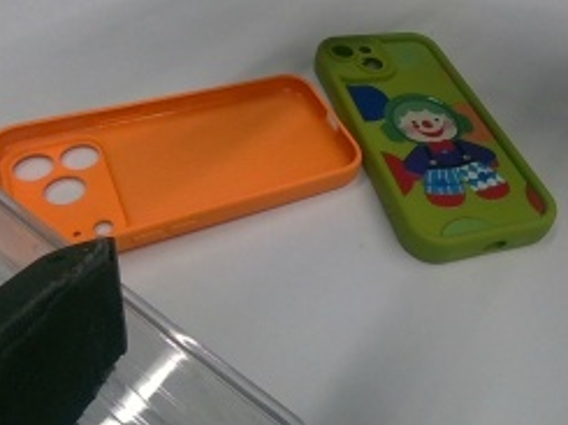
| the orange phone case near (172, 159) length estimate | 152 millimetres |
| estimated depth of the green phone case near (434, 142) | 247 millimetres |
